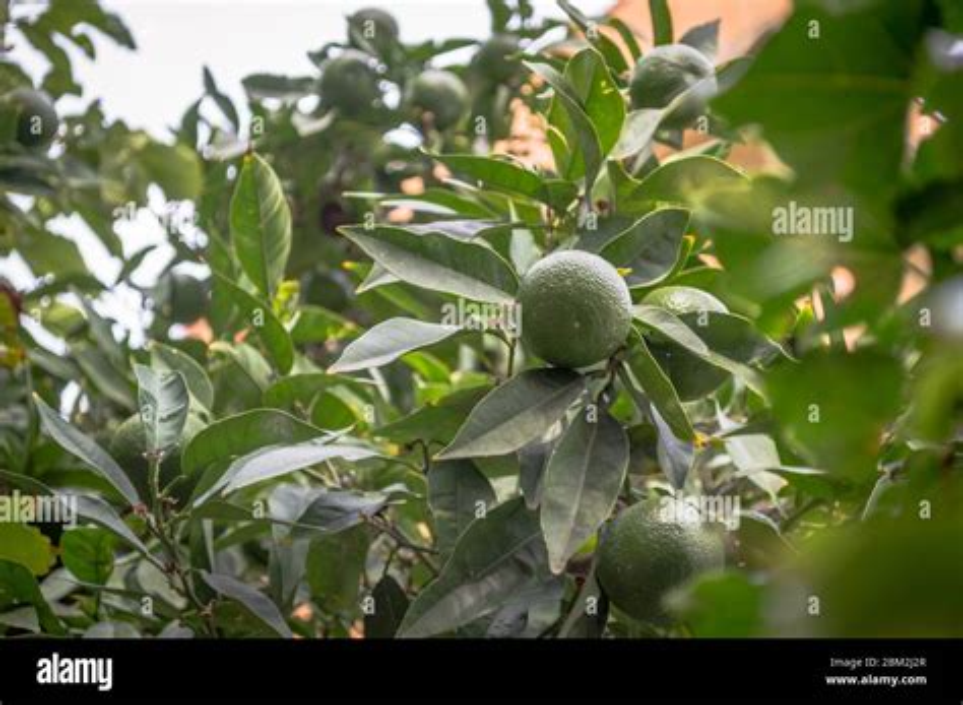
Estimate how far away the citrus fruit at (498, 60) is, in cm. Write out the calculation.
Endpoints: (497, 36), (497, 84)
Real size: about 3.2 cm
Size in the image = 84 - 36 = 48 px
Focal length: about 2380 px
Distance = focal length * real size / size in the image = 2380 * 3.2 / 48 = 158.7 cm
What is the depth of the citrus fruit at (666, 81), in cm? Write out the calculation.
Endpoints: (629, 86), (715, 86)
Real size: about 4.3 cm
Size in the image = 715 - 629 = 86 px
Distance = focal length * real size / size in the image = 2380 * 4.3 / 86 = 119.0 cm
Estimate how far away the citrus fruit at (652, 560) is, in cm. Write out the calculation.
Endpoints: (607, 597), (700, 511)
Real size: about 5.4 cm
Size in the image = sqrt((700 - 607)^2 + (597 - 511)^2) = 127 px
Distance = focal length * real size / size in the image = 2380 * 5.4 / 127 = 101.2 cm
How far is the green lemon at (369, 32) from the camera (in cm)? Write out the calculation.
Endpoints: (348, 28), (399, 28)
Real size: about 3.3 cm
Size in the image = 399 - 348 = 51 px
Distance = focal length * real size / size in the image = 2380 * 3.3 / 51 = 154.0 cm
